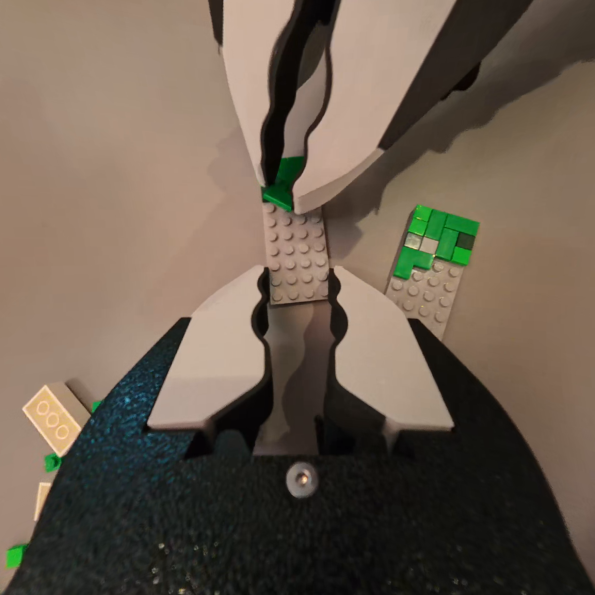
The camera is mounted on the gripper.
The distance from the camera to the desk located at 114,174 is 16.6 cm.
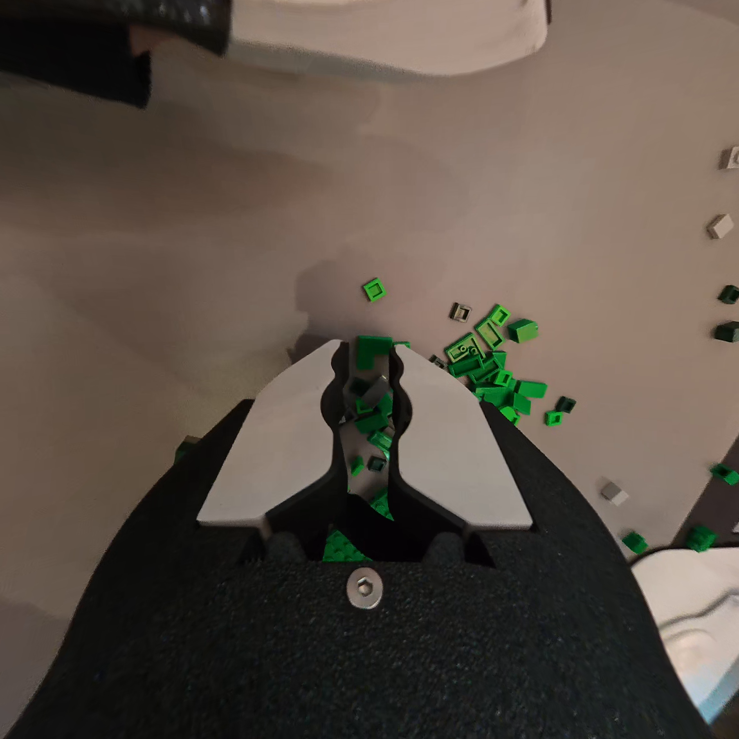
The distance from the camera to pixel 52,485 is 15.4 cm.
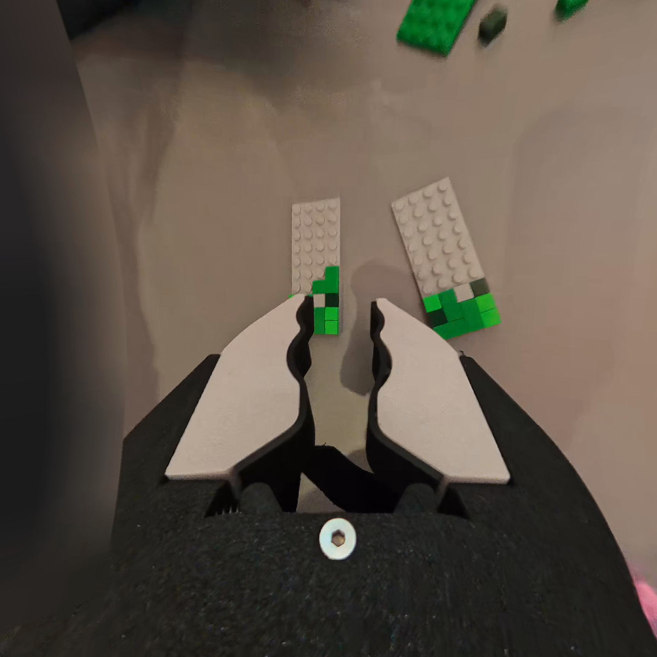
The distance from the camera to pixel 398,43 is 16.9 cm.
